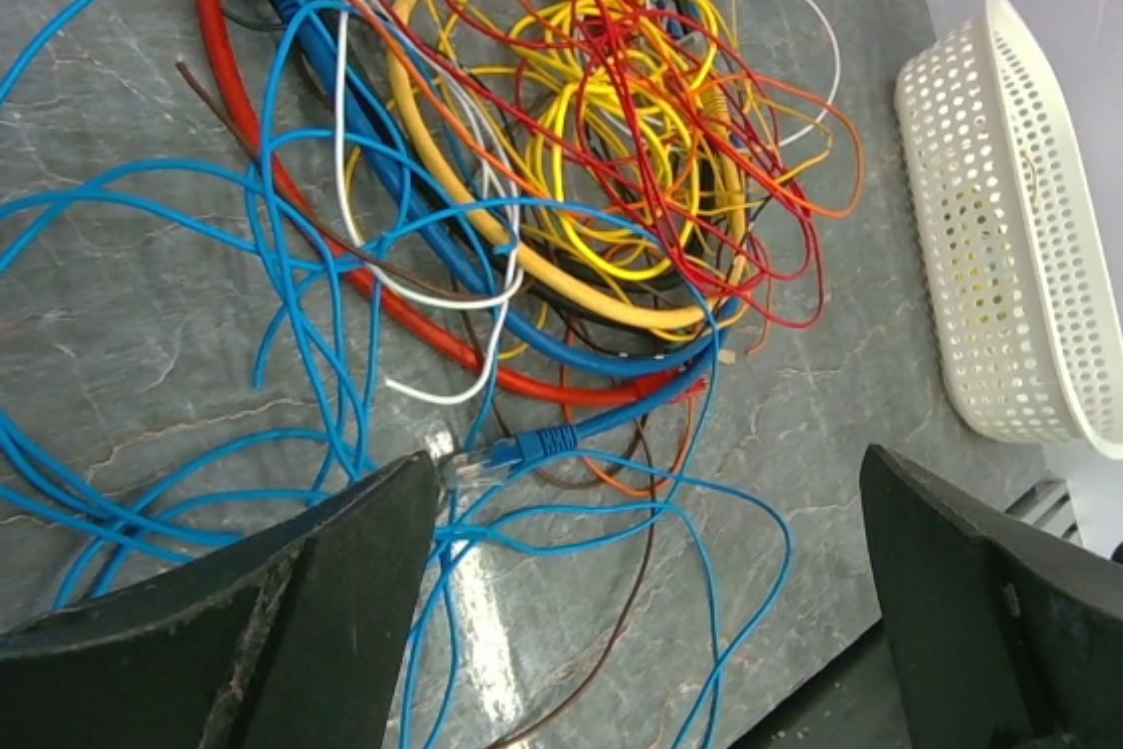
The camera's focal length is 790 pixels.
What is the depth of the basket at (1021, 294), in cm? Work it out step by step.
Actual size ≈ 30.4 cm
Edge pixels: (960, 26), (1052, 441)
Size in the image = √((1052 - 960)² + (441 - 26)²) = 425 px
Distance from the camera = focal length × actual size / size in the image = 790 × 30.4 / 425 = 56.5 cm
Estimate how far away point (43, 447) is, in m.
0.165
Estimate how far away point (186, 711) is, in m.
0.070
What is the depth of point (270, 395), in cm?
20.4
